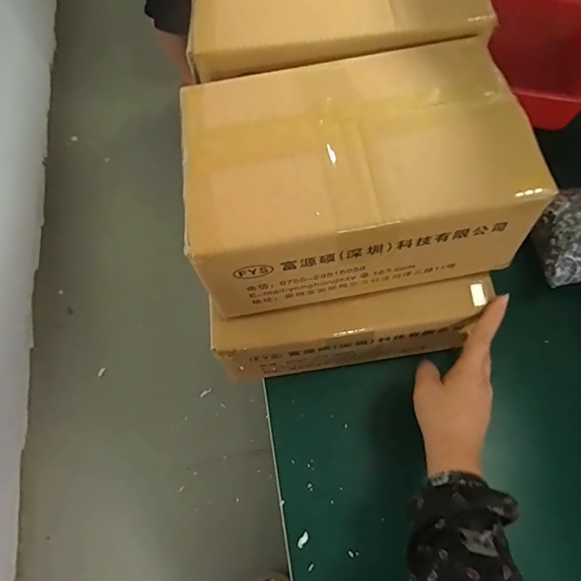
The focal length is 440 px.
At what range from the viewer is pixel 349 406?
457 mm

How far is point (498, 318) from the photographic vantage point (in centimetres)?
37.6

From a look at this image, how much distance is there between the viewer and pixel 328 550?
15.94 inches

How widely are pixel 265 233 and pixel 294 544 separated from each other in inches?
11.91

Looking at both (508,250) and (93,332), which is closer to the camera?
(508,250)

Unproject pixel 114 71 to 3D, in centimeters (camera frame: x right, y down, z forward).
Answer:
(-64.9, -80.8, 169.6)

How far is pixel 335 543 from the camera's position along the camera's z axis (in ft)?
1.335

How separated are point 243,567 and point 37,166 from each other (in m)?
1.488

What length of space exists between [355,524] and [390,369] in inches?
6.11

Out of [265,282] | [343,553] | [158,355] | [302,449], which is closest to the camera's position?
[265,282]

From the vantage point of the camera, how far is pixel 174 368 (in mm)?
1291

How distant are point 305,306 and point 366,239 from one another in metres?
0.109

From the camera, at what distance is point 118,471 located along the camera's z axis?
1.203 m

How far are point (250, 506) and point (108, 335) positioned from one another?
0.652 metres

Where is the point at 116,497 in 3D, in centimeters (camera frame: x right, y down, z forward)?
(-46.1, 55.0, 116.5)

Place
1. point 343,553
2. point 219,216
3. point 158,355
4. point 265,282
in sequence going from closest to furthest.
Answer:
1. point 219,216
2. point 265,282
3. point 343,553
4. point 158,355

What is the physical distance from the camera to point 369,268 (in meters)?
0.349

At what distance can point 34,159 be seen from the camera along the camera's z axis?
1.624m

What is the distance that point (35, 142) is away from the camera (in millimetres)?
1612

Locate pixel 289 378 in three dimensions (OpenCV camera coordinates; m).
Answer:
(-0.001, 0.096, 0.474)

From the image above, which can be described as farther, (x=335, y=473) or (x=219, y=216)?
(x=335, y=473)

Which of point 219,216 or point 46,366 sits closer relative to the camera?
point 219,216

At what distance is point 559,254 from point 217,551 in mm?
1004
